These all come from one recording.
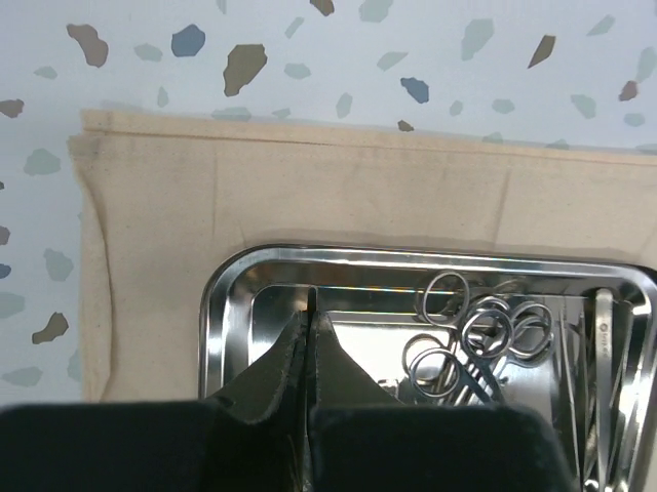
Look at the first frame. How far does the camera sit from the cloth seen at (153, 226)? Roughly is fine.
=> 18 cm
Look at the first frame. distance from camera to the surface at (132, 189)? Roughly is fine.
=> 18 cm
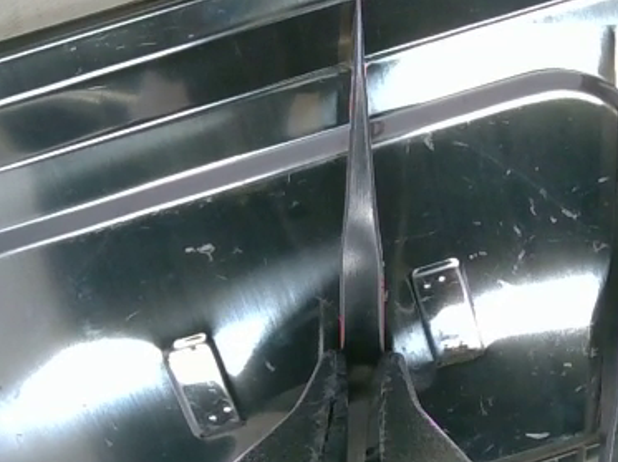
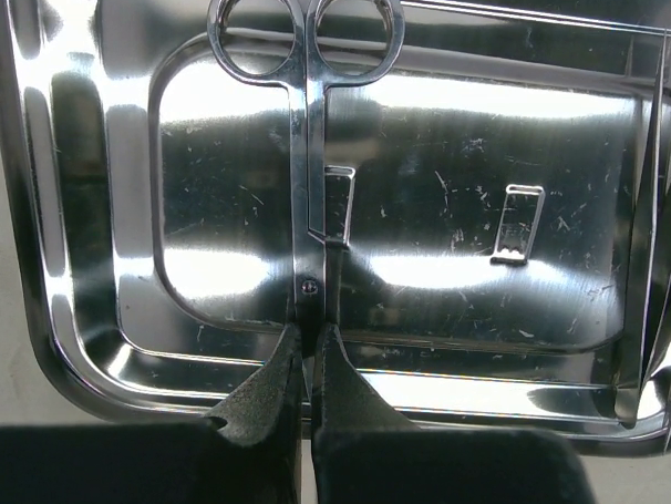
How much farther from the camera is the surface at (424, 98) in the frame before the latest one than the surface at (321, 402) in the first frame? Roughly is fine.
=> 7 cm
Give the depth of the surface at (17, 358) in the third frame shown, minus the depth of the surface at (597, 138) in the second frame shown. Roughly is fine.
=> 2 cm
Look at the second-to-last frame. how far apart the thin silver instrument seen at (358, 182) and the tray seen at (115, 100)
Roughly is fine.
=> 5 cm
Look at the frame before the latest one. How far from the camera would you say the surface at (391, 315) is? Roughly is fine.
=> 15 cm
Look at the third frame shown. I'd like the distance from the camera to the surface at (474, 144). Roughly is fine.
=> 13 cm
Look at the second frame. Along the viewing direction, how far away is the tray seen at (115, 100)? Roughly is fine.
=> 14 cm
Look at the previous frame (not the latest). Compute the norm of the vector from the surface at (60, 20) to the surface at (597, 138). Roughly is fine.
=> 11 cm
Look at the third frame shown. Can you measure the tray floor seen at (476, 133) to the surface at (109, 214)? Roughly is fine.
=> 12 cm
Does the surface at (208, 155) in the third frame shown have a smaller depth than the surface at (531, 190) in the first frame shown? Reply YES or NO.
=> YES
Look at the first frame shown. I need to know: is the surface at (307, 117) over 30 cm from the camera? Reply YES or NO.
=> NO
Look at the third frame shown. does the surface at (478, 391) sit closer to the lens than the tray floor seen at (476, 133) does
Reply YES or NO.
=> NO
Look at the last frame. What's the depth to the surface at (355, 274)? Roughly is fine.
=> 14 cm
